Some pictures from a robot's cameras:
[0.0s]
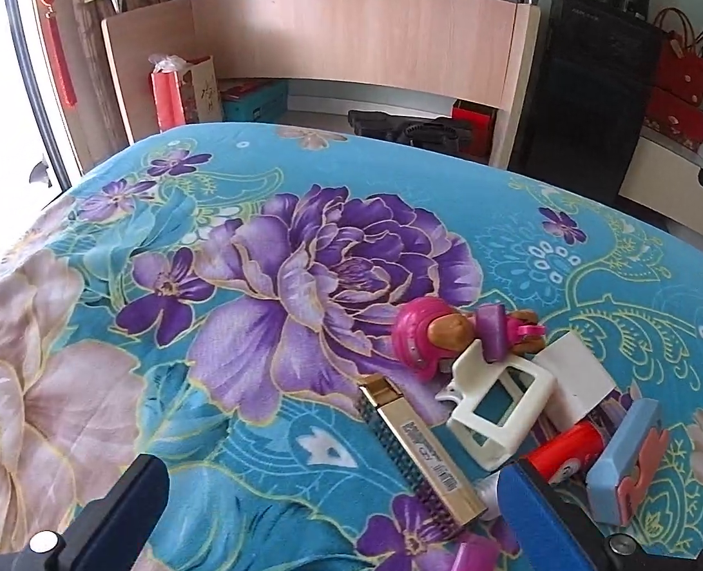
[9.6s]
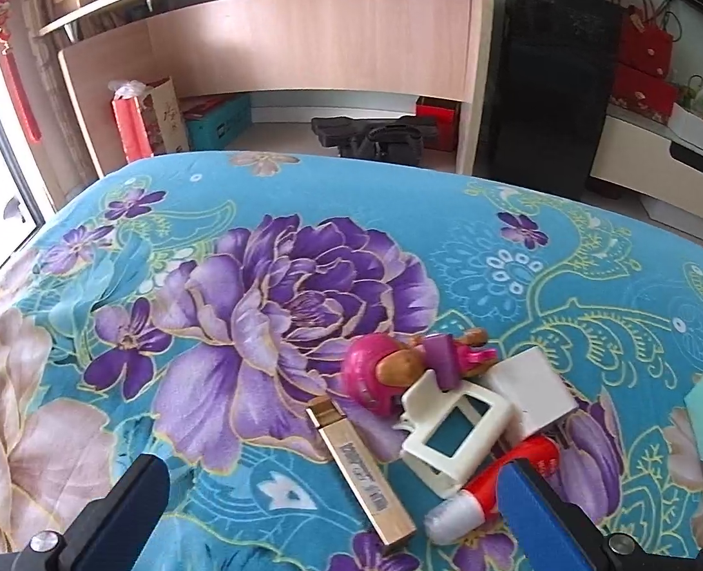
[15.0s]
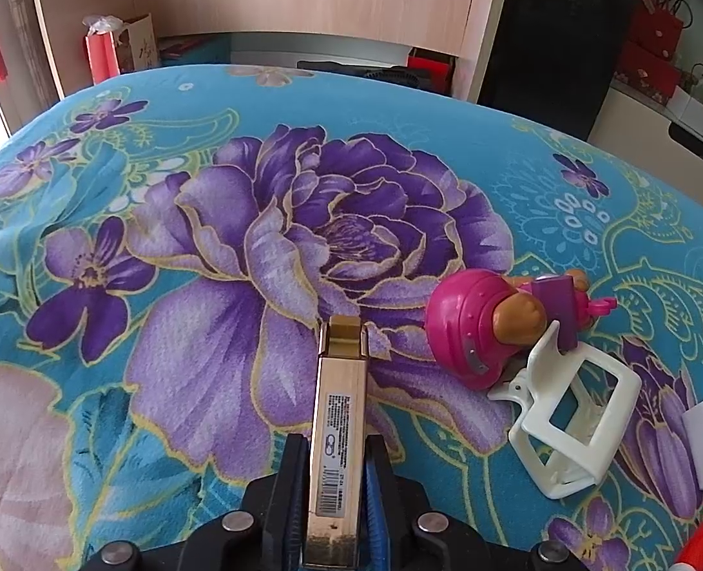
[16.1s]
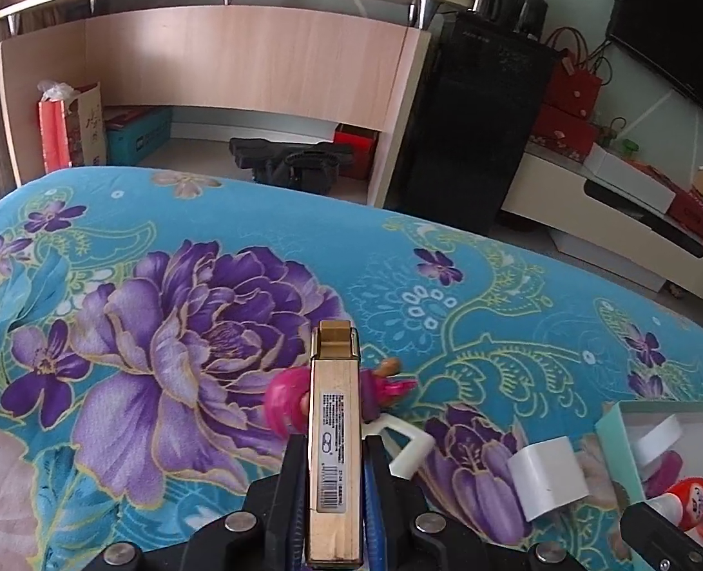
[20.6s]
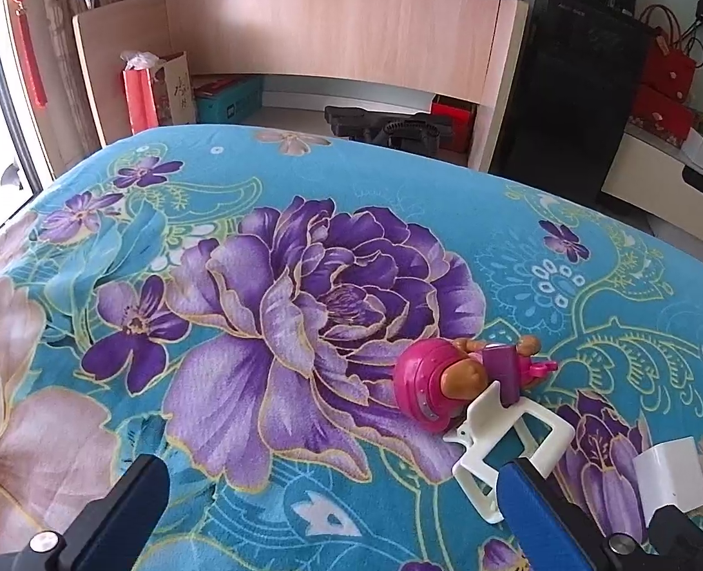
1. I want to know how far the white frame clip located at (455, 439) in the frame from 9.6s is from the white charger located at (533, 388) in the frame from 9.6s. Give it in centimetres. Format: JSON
{"value_cm": 5.2}
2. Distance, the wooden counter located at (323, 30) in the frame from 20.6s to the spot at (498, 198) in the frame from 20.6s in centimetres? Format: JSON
{"value_cm": 118.4}
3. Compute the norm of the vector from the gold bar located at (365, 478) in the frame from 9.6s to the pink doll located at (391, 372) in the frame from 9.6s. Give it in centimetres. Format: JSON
{"value_cm": 5.0}
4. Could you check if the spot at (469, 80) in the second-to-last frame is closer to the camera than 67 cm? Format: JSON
{"value": false}
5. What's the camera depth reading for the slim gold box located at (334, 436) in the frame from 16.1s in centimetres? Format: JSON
{"value_cm": 10.1}
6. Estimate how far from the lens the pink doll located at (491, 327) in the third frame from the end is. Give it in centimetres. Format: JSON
{"value_cm": 12.1}
